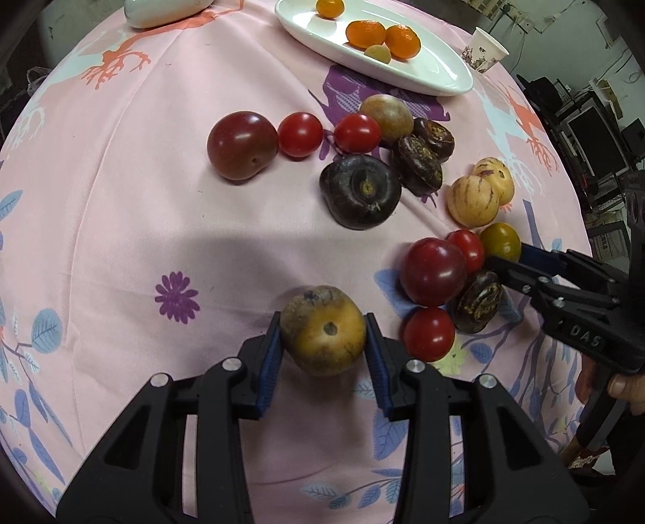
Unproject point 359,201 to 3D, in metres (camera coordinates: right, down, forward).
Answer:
(0.020, -0.030, 0.133)

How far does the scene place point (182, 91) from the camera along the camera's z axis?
139mm

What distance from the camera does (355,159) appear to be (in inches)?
5.36

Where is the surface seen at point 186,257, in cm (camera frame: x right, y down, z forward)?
(-7.3, 0.1, 11.9)

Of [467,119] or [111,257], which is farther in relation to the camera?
[467,119]

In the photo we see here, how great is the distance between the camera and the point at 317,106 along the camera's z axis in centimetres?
15.7

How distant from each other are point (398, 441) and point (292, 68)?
299mm

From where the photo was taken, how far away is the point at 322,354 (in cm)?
9.8

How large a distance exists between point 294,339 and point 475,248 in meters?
0.128

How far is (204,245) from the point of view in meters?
0.123

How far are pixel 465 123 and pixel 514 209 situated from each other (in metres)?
0.112

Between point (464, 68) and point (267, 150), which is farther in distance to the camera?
point (464, 68)

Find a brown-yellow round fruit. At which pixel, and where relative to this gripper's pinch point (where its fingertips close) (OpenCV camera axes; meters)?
(323,329), offset (0.000, -0.005, -0.030)

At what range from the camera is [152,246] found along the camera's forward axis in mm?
114

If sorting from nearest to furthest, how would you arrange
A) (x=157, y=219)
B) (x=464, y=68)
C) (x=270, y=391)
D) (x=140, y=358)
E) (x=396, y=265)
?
(x=270, y=391) → (x=140, y=358) → (x=157, y=219) → (x=396, y=265) → (x=464, y=68)

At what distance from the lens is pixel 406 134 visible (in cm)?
15.5

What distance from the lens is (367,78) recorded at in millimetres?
190

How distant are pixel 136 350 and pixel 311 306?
0.099 meters
